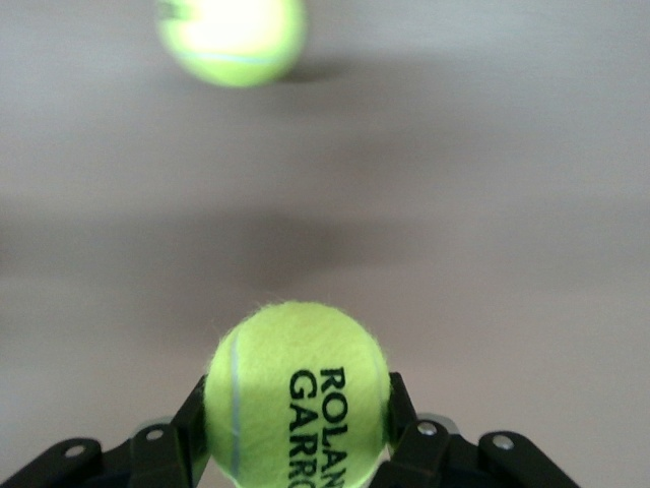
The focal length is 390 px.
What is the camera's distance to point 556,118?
0.239 meters

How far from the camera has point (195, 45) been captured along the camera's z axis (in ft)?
0.658

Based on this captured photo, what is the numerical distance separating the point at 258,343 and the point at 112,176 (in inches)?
9.63

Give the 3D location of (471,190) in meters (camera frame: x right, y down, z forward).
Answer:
(0.098, -0.037, 0.267)

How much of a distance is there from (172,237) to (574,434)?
390 millimetres

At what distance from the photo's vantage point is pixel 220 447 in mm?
126

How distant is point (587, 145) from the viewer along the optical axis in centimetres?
24.3

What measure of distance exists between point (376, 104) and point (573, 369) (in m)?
0.263

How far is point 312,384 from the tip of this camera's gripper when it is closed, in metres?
0.042

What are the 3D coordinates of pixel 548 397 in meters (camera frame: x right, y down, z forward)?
(0.189, 0.129, 0.332)

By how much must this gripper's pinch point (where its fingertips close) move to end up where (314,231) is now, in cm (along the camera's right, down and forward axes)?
(0.1, -7.1, 13.7)

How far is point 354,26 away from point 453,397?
30.5 centimetres

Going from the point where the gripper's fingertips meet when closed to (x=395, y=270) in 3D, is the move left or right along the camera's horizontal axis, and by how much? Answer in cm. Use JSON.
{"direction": "right", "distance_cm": 6.3}

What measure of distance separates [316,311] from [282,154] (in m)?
0.161

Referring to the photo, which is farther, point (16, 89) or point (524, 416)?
point (524, 416)

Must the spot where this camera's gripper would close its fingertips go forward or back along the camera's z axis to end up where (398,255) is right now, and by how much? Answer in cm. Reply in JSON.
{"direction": "forward", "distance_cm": 13.4}

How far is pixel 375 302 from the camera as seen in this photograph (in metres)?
0.319

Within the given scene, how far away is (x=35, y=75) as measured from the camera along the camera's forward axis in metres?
0.283

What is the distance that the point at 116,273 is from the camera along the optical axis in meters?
0.352

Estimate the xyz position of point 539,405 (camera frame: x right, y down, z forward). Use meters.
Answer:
(0.184, 0.138, 0.338)

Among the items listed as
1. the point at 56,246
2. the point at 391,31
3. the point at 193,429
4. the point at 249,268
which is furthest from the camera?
the point at 56,246

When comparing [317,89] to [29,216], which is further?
[29,216]

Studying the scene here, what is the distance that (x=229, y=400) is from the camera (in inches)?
4.90

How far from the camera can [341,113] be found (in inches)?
10.21

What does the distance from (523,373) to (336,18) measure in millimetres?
304

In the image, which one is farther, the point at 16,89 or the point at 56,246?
the point at 56,246

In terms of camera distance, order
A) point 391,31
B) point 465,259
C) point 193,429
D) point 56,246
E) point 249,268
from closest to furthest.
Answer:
point 193,429, point 391,31, point 465,259, point 249,268, point 56,246
